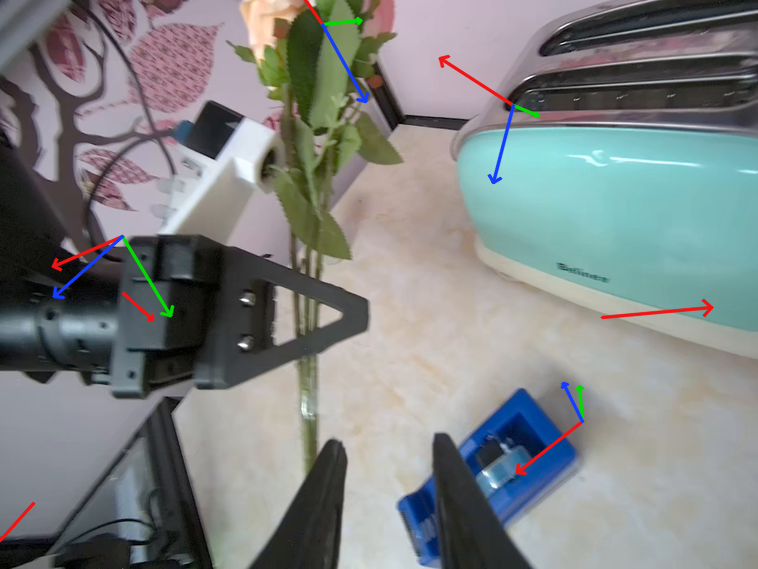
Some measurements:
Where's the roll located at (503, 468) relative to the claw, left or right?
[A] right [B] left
[A]
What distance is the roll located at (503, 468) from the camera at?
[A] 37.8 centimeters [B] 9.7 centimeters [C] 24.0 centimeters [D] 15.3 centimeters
[C]
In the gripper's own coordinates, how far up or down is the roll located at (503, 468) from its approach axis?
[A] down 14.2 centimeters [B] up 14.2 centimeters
[A]
